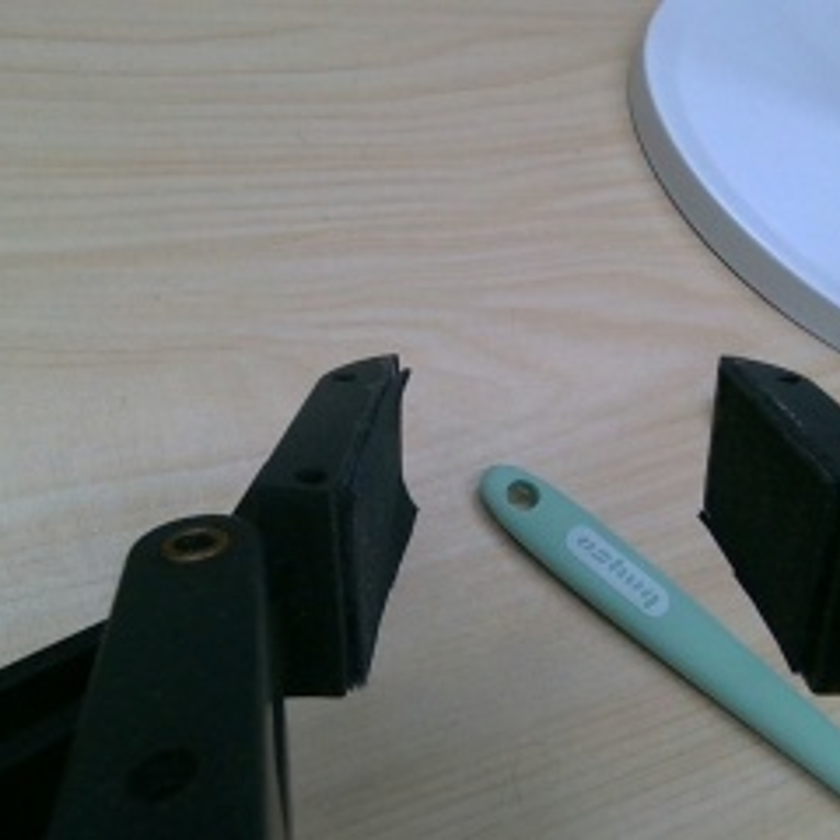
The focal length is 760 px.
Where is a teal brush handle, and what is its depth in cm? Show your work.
Position in the image: (589, 558)
Opposite edges: (685, 674), (723, 628)
Span in the image = √((723 - 685)² + (674 - 628)²) = 60 px
True span ≈ 1.2 cm
Distance = focal length · true span / span in the image = 760 · 1.2 / 60 = 15.2 cm
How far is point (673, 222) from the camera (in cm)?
22.4
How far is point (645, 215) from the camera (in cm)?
22.3
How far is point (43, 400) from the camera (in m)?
0.149
